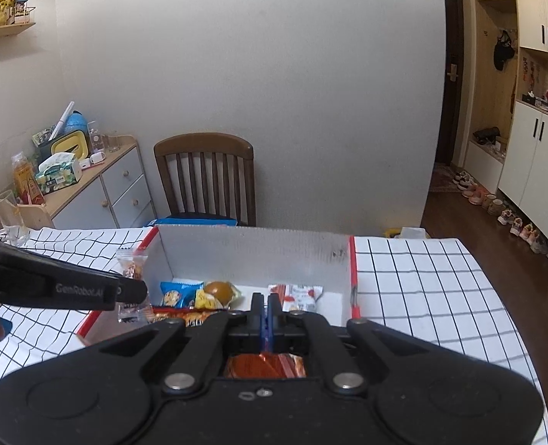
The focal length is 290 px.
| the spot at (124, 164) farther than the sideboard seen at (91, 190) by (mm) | 197 |
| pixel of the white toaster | not in view |
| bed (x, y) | no bed visible |
